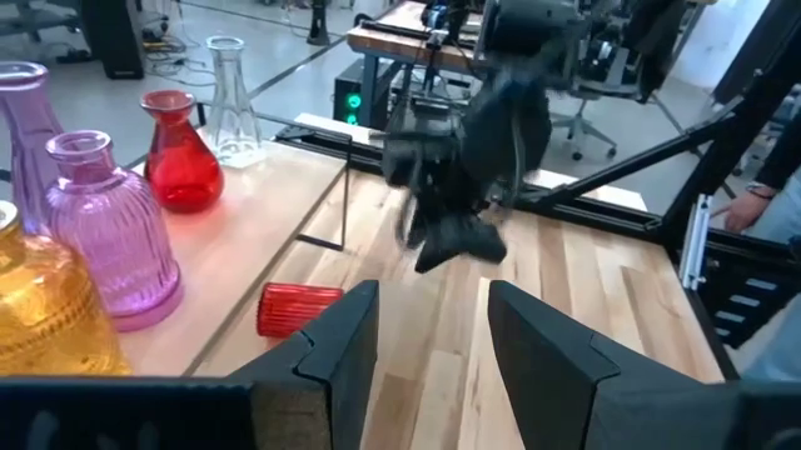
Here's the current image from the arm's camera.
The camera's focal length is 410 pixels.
Does a rightward nudge carry the yellow vase at (59, 341) toward the centre or away from the centre of the image? Return JSON.
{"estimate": "toward the centre"}
Is nudging the red vase at (182, 166) to the left in the camera frame the way to close the gap between it and the gripper? Return JSON.
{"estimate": "no"}
Suppose the right side of the image were blacked out. Would the red vase at (182, 166) be hidden? Return JSON.
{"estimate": "no"}
If you slide a card upward over the picture from the bottom, which of the yellow vase at (59, 341) or the red vase at (182, 166) disappears later? Return JSON.
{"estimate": "the red vase"}
Pushing the yellow vase at (59, 341) from its left side in the image, would it travel toward the edge or the middle of the photo? Return JSON.
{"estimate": "the middle"}
